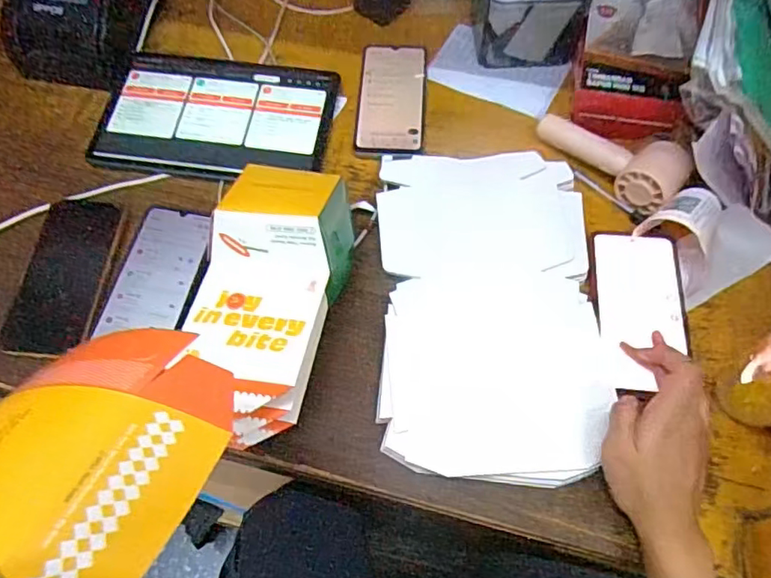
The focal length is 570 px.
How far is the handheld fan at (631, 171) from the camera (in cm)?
57.2
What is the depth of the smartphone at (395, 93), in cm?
64.6
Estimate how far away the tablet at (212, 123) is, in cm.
63.3
